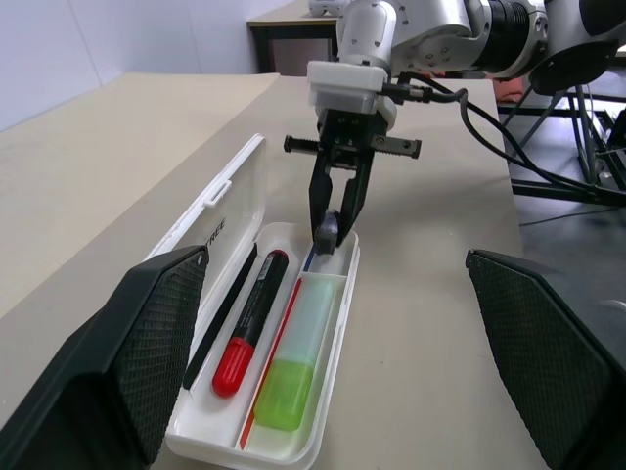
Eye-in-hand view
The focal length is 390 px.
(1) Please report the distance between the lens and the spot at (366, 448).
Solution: 7.5 in.
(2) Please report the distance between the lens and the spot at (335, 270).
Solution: 11.7 in.
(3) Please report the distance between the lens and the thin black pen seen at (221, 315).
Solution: 10.3 in.
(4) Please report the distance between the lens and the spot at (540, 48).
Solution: 12.1 in.
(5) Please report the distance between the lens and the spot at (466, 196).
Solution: 14.8 in.
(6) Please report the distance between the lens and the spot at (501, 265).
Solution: 3.4 in.
